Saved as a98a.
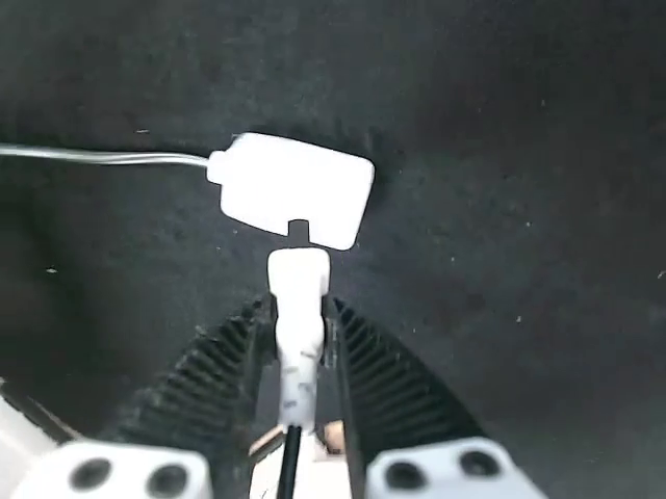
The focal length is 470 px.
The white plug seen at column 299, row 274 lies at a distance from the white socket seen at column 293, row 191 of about 2 inches.
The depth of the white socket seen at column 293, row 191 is 6 inches.
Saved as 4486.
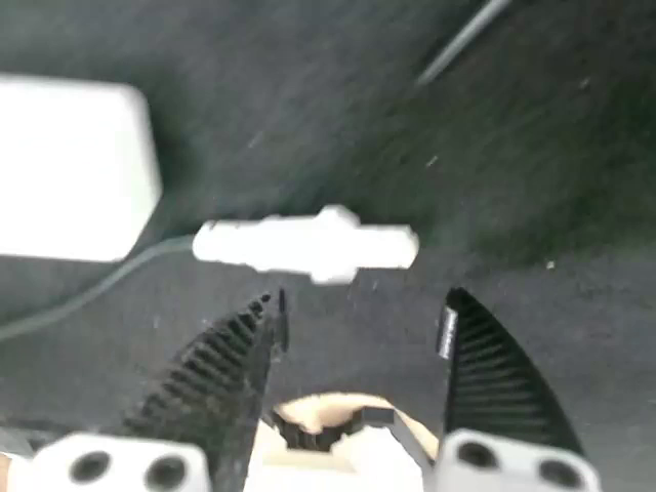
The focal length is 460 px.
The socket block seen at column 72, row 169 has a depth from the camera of 4 inches.
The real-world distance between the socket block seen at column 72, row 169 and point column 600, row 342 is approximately 6 inches.
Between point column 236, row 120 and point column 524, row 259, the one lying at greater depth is point column 524, row 259.
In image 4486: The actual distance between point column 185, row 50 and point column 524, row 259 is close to 4 inches.
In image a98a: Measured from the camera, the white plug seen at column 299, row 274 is 5 inches away.
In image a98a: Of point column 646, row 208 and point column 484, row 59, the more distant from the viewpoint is point column 646, row 208.
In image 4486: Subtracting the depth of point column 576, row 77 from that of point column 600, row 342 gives 2 inches.
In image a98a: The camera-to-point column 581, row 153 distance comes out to 7 inches.
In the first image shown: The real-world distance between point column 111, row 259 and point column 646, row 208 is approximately 8 inches.
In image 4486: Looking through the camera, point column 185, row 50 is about 4 inches away.
